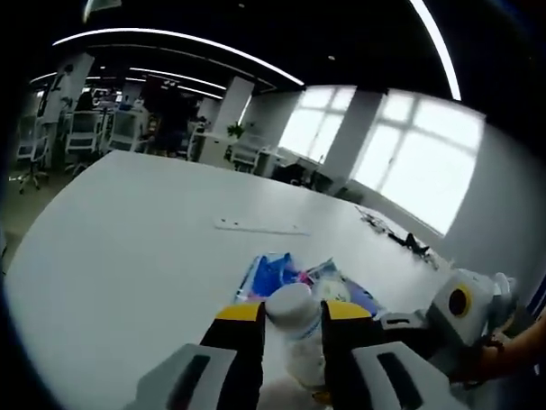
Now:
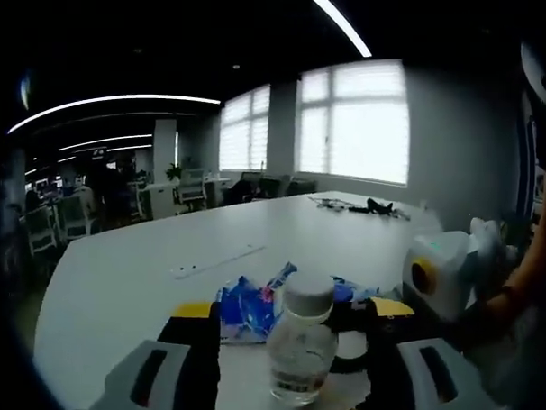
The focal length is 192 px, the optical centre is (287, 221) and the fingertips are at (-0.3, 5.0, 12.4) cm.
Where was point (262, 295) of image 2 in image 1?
[298, 279]
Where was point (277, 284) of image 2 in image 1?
[315, 275]
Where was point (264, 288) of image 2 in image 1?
[302, 273]
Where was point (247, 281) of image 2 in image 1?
[290, 259]
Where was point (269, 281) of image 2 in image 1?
[309, 269]
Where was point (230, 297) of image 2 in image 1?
[268, 268]
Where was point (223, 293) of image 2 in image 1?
[262, 261]
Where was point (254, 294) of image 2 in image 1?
[291, 275]
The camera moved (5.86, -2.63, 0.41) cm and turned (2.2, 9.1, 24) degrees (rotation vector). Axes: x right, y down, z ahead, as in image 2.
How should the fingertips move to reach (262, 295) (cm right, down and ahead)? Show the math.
Same point in image 1: (298, 279)
Lens distortion: too large to triangulate
Estimated depth ≈ 34.5 cm
Right of the camera ≈ -4.8 cm
Down from the camera ≈ 14.0 cm
Offset = (right, down, depth) - fingertips = (-4.8, 14.0, 34.5) - (-0.3, 5.0, 12.4) = (-4.5, 9.0, 22.1) cm
If I closed now, would that point be between the fingertips? no
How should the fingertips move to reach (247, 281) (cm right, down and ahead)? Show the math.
Same point in image 1: (290, 259)
Lens distortion: too large to triangulate
Estimated depth ≈ 34.5 cm
Right of the camera ≈ -7.6 cm
Down from the camera ≈ 11.3 cm
Offset = (right, down, depth) - fingertips = (-7.6, 11.3, 34.5) - (-0.3, 5.0, 12.4) = (-7.3, 6.3, 22.1) cm
If I closed now, would that point be between the fingertips? no
